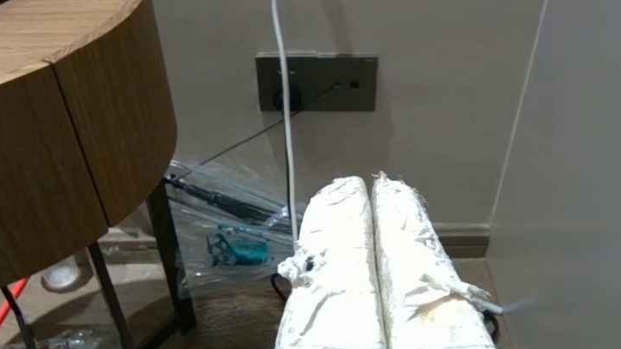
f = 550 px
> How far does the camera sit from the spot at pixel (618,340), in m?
0.521 m
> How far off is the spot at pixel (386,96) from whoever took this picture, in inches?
32.1 in
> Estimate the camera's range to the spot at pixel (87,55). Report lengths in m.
0.396 m
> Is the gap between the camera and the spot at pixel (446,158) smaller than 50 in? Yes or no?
yes
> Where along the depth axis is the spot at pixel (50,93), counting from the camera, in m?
0.379 m
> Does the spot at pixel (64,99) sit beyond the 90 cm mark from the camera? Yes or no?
no
